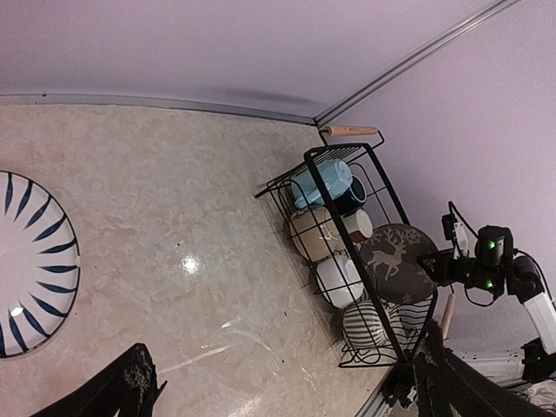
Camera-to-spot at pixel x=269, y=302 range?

51.0 centimetres

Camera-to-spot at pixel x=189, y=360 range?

36.8 centimetres

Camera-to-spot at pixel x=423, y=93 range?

76.6 centimetres

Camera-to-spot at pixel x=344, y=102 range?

90.3 centimetres

